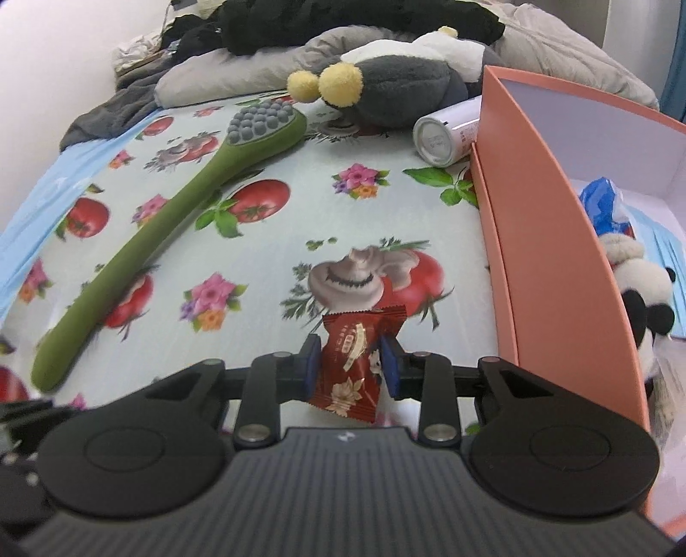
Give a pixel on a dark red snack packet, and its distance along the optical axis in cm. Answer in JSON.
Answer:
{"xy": [353, 360], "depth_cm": 14.4}

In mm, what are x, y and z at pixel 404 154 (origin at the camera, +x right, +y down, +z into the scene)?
(66, -130, 349)

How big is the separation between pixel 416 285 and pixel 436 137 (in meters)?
0.171

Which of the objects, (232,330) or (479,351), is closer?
(479,351)

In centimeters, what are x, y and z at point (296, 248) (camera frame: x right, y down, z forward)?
(-4.5, -1.6, 27.0)

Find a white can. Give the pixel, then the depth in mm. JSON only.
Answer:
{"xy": [446, 128], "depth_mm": 288}

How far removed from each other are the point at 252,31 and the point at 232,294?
0.585m

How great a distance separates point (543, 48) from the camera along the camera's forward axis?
0.466m

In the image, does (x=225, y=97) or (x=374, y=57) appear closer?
(x=374, y=57)

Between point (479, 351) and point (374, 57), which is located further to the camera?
point (374, 57)

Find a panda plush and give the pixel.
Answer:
[643,291]

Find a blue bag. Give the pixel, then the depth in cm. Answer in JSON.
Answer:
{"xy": [600, 201], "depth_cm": 21.2}

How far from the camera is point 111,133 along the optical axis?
1.709 feet

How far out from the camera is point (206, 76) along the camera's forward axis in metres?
0.531

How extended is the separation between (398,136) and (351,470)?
388 millimetres

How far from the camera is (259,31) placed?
0.510 metres

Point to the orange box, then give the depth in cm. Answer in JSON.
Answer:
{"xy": [553, 239], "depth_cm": 12.7}

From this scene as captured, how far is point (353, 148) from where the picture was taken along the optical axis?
0.362 metres

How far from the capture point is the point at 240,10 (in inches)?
18.58

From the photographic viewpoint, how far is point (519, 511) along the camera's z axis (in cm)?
3.6

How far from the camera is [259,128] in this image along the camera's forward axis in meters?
0.336

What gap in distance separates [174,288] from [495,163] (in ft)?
0.966
